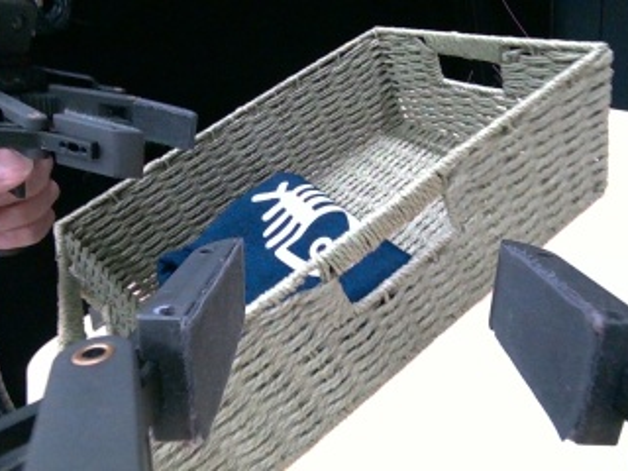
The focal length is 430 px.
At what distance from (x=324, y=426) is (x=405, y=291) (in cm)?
10.0

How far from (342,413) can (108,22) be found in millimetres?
840

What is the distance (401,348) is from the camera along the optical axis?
27.8 cm

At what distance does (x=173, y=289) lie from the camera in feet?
0.258

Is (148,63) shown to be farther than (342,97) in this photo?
Yes

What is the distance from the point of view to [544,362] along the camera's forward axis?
0.258ft

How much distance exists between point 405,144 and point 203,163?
0.225 metres

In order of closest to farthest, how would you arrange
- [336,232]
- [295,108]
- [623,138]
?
[336,232]
[623,138]
[295,108]

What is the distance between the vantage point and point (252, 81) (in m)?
0.964

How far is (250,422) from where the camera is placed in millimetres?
239

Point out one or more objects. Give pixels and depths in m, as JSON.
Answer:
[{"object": "basket", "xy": [519, 126], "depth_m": 0.256}, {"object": "cloth", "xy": [285, 226], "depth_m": 0.373}]

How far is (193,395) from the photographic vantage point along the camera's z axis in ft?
0.233

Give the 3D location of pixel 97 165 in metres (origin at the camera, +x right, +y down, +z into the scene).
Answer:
(-0.106, -0.034, 0.211)

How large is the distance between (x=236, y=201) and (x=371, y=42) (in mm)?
232

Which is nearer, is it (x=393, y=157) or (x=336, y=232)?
(x=336, y=232)

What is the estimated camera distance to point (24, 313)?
3.152ft

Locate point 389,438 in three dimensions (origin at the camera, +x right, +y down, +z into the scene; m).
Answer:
(0.047, 0.125, 0.260)

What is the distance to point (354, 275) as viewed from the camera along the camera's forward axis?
0.302 metres
